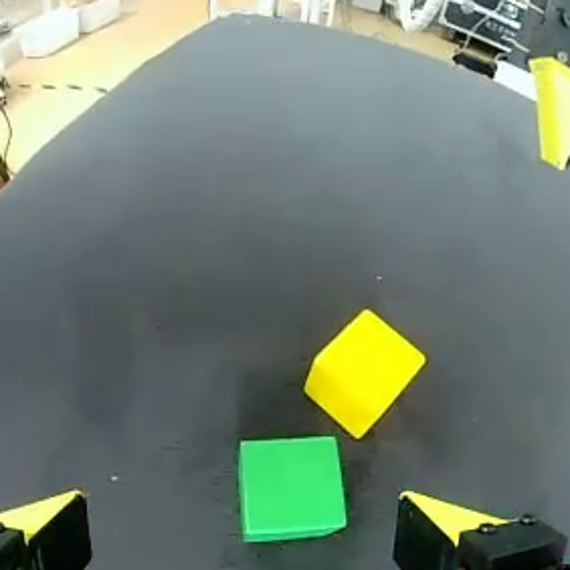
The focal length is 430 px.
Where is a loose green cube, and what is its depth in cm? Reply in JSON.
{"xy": [294, 488], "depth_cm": 12.0}
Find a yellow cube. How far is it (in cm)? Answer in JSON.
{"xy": [364, 372], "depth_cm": 14.0}
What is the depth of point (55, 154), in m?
0.237
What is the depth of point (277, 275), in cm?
19.4
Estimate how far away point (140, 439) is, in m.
0.154
